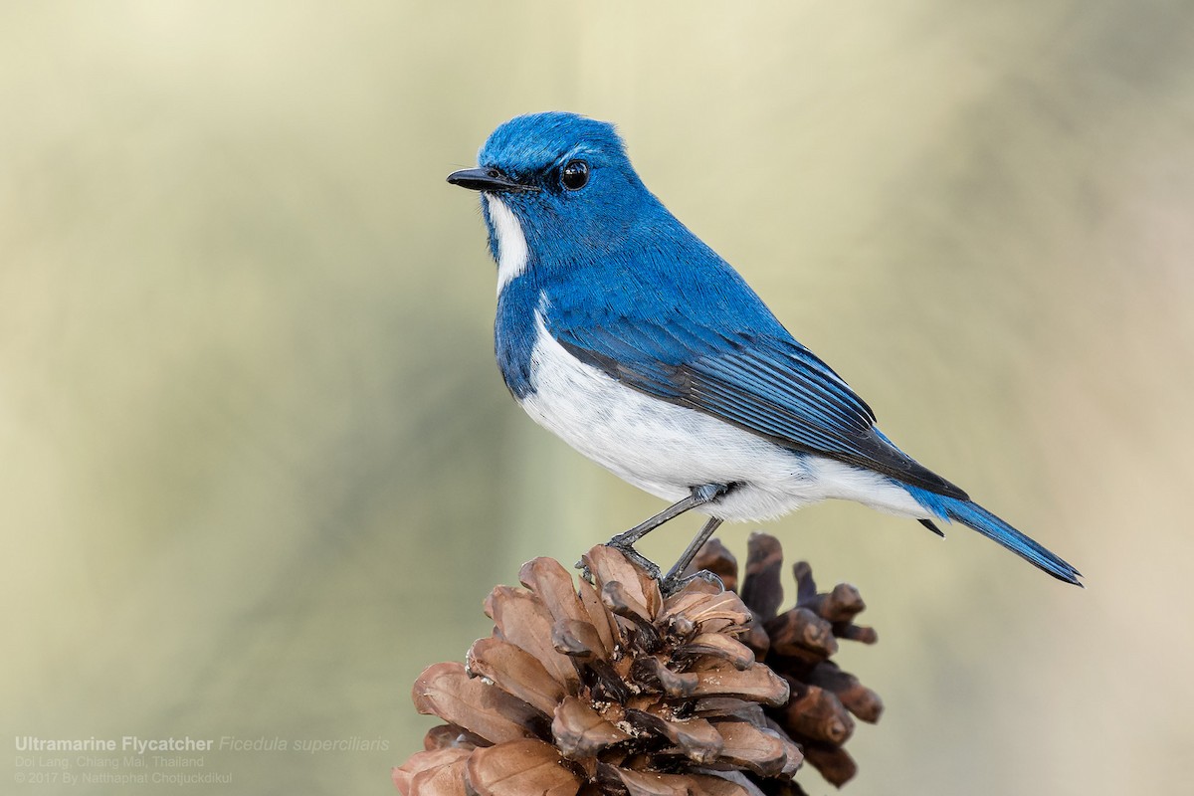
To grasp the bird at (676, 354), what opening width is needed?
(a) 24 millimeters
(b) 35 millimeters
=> (b) 35 millimeters
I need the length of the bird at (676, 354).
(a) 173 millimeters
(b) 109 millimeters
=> (b) 109 millimeters
